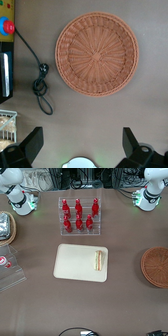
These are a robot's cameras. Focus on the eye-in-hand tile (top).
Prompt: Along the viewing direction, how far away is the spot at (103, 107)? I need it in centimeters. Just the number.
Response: 58.4

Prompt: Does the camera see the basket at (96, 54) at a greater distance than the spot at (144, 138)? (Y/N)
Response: N

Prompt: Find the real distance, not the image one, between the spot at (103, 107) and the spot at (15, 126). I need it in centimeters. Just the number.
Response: 39.1

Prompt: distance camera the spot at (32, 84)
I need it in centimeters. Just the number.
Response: 58.8

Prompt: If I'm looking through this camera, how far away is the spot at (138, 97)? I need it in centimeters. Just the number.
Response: 55.6

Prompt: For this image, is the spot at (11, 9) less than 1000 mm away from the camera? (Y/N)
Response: Y

